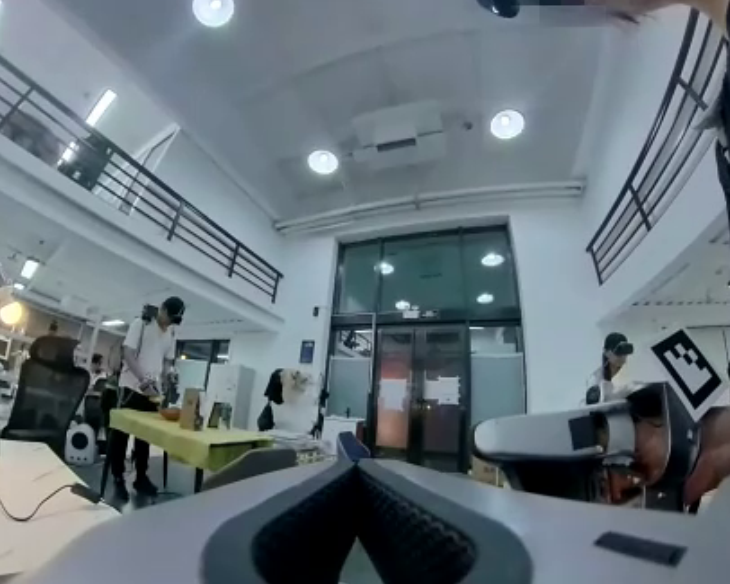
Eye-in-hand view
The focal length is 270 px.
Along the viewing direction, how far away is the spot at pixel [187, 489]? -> 1.80 meters
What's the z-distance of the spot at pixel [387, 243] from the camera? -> 5.79 meters
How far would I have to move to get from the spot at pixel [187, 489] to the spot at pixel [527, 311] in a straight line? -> 5.11 meters
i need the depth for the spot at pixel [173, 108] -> 3.32 meters
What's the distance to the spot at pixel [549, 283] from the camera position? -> 4.14 meters
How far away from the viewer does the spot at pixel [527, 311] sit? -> 4.10 meters
